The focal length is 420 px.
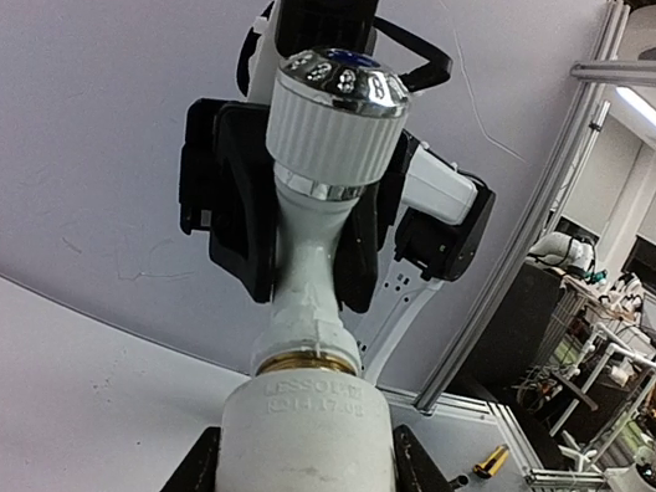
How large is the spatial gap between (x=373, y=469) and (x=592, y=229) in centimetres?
569.2

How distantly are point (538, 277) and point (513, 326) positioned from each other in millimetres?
216

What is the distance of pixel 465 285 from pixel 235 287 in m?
0.414

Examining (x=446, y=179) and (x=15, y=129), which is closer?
(x=446, y=179)

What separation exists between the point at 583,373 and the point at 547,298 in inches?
24.01

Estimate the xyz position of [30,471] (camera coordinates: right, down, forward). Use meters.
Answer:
(-0.354, 0.278, 0.373)

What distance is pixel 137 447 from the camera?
0.494m

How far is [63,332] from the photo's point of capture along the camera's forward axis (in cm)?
61.3

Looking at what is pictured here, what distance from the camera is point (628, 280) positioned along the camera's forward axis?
2.348 m

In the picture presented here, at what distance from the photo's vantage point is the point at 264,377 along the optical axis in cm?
8.7

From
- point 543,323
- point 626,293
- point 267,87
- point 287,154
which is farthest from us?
point 626,293

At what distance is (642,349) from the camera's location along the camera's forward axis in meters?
1.789

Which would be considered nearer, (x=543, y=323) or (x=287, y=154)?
(x=287, y=154)

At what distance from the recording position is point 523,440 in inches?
33.50

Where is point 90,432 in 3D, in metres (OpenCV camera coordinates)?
(-0.319, 0.258, 0.475)

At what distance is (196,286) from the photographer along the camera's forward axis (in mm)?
710

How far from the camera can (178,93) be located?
1.946 feet
